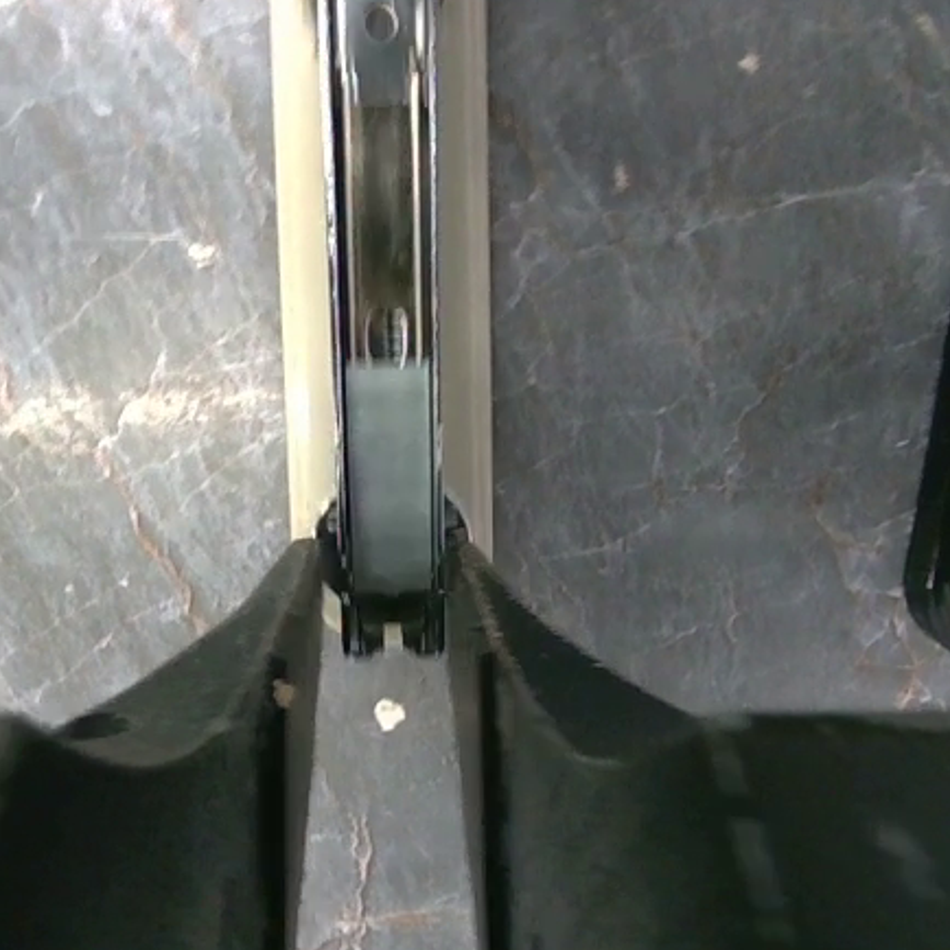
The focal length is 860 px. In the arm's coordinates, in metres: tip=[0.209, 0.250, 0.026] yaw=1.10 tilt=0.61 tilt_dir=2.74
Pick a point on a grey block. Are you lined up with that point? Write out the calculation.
Grey block: at (395, 458)
Where the gripper would land if it went straight down: (381, 563)
Offset right in the image ~ 0.003 m
Offset up in the image ~ 0.023 m
Image right, in the arm's axes = (cos(yaw), sin(yaw)) = (cos(1.10), sin(1.10)) = (0.454, 0.891)
Image up, in the arm's axes = (-sin(yaw), cos(yaw)) = (-0.891, 0.454)
Move = offset right * image right + offset up * image up = 0.003 * (0.454, 0.891) + 0.023 * (-0.891, 0.454) = (-0.019, 0.013) m
New position = tip + move = (0.209, 0.250) + (-0.019, 0.013) = (0.190, 0.263) m
Distance to move = sqrt((-0.019)**2 + 0.013**2) = 0.023 m
Lined up (within 0.02 m)? 0.023 >= 0.02, so no
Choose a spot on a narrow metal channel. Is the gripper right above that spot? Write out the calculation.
Narrow metal channel: at (381, 195)
Where the gripper would land if it went straight down: (381, 563)
Offset right in the image ~ 0.001 m
Offset up in the image ~ 0.061 m
Image right, in the arm's axes = (cos(yaw), sin(yaw)) = (cos(1.10), sin(1.10)) = (0.454, 0.891)
Image up, in the arm's axes = (-sin(yaw), cos(yaw)) = (-0.891, 0.454)
Move = offset right * image right + offset up * image up = 0.001 * (0.454, 0.891) + 0.061 * (-0.891, 0.454) = (-0.054, 0.029) m
New position = tip + move = (0.209, 0.250) + (-0.054, 0.029) = (0.155, 0.279) m
Distance to move = sqrt((-0.054)**2 + 0.029**2) = 0.061 m
Lined up (within 0.02 m)? 0.061 >= 0.02, so no
